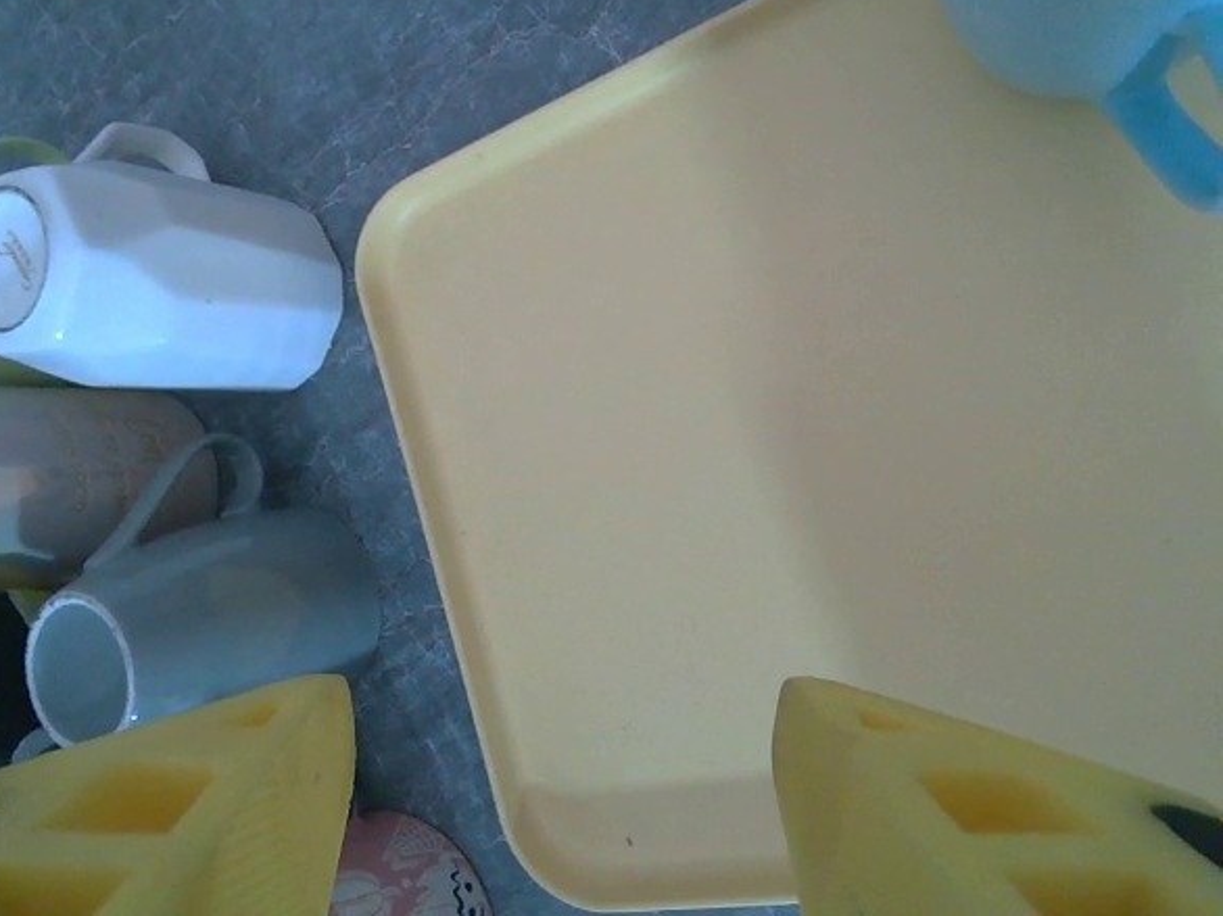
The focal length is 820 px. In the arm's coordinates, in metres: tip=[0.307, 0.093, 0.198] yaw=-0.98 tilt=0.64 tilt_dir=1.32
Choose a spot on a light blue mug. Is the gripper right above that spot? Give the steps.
Light blue mug: at (1067, 9)
Spot straight below the gripper: (824, 524)
Offset right in the image ≈ 0.059 m
Offset up in the image ≈ 0.113 m
Image right, in the arm's axes = (cos(yaw), sin(yaw)) = (cos(-0.98), sin(-0.98)) = (0.557, -0.830)
Image up, in the arm's axes = (-sin(yaw), cos(yaw)) = (0.830, 0.557)
Move = offset right × image right + offset up × image up = 0.059 × (0.557, -0.830) + 0.113 × (0.830, 0.557) = (0.127, 0.014) m
Goal = tip + move = (0.307, 0.093) + (0.127, 0.014) = (0.434, 0.107) m
Length of the move = √(0.127² + 0.014²) = 0.128 m
Lined up (within 0.02 m)? 0.128 ≥ 0.02, so no
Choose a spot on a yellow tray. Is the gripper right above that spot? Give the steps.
Yellow tray: at (764, 437)
Spot straight below the gripper: (824, 524)
Offset right in the image ≈ -0.019 m
Offset up in the image ≈ 0.028 m
Image right, in the arm's axes = (cos(yaw), sin(yaw)) = (cos(-0.98), sin(-0.98)) = (0.557, -0.830)
Image up, in the arm's axes = (-sin(yaw), cos(yaw)) = (0.830, 0.557)
Move = offset right × image right + offset up × image up = -0.019 × (0.557, -0.830) + 0.028 × (0.830, 0.557) = (0.013, 0.031) m
Goal = tip + move = (0.307, 0.093) + (0.013, 0.031) = (0.320, 0.124) m
Length of the move = √(0.013² + 0.031²) = 0.034 m
Lined up (within 0.02 m)? 0.034 ≥ 0.02, so no
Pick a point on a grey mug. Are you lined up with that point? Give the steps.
Grey mug: at (203, 633)
Spot straight below the gripper: (824, 524)
Offset right in the image ≈ -0.182 m
Offset up in the image ≈ -0.036 m
Image right, in the arm's axes = (cos(yaw), sin(yaw)) = (cos(-0.98), sin(-0.98)) = (0.557, -0.830)
Image up, in the arm's axes = (-sin(yaw), cos(yaw)) = (0.830, 0.557)
Move = offset right × image right + offset up × image up = -0.182 × (0.557, -0.830) + (-0.036) × (0.830, 0.557) = (-0.131, 0.131) m
Goal = tip + move = (0.307, 0.093) + (-0.131, 0.131) = (0.176, 0.224) m
Length of the move = √((-0.131)² + 0.131²) = 0.185 m
Lined up (within 0.02 m)? 0.185 ≥ 0.02, so no
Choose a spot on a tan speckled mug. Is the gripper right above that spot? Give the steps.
Tan speckled mug: at (36, 483)
Spot straight below the gripper: (824, 524)
Offset right in the image ≈ -0.260 m
Offset up in the image ≈ 0.012 m
Image right, in the arm's axes = (cos(yaw), sin(yaw)) = (cos(-0.98), sin(-0.98)) = (0.557, -0.830)
Image up, in the arm's axes = (-sin(yaw), cos(yaw)) = (0.830, 0.557)
Move = offset right × image right + offset up × image up = -0.260 × (0.557, -0.830) + 0.012 × (0.830, 0.557) = (-0.135, 0.222) m
Goal = tip + move = (0.307, 0.093) + (-0.135, 0.222) = (0.172, 0.315) m
Length of the move = √((-0.135)² + 0.222²) = 0.260 m
Lined up (within 0.02 m)? 0.260 ≥ 0.02, so no
